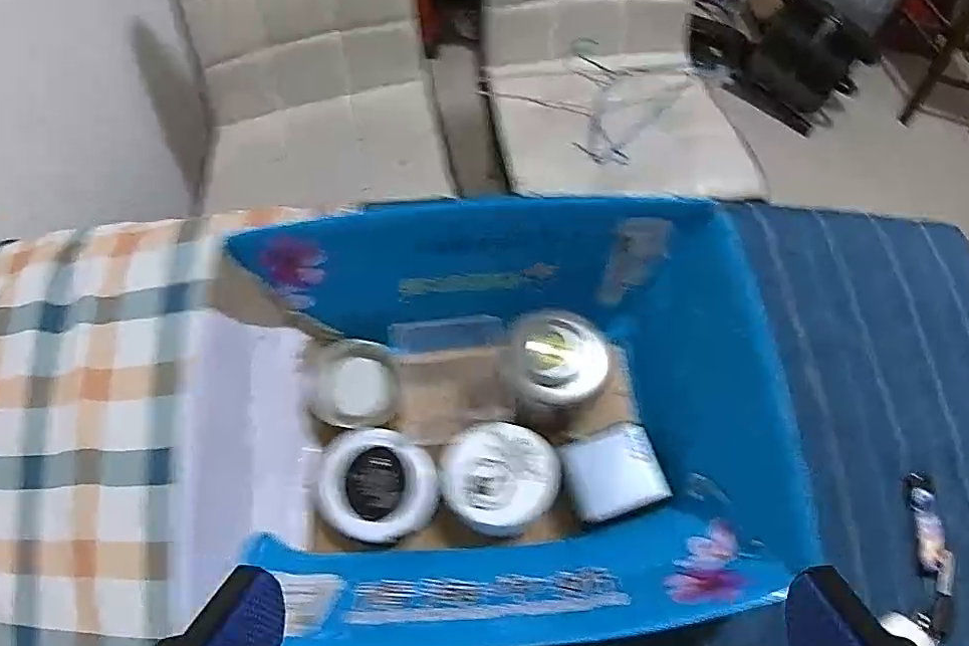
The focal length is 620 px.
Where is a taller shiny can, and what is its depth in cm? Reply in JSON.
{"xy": [557, 354], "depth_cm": 38.6}
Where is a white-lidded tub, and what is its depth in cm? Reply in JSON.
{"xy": [501, 480], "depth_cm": 37.4}
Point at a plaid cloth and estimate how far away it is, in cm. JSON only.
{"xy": [53, 399], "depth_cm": 41.0}
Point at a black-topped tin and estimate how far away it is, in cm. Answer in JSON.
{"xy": [376, 485], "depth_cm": 37.5}
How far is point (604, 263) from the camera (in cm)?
40.5
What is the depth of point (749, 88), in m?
1.600
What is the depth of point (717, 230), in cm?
37.3
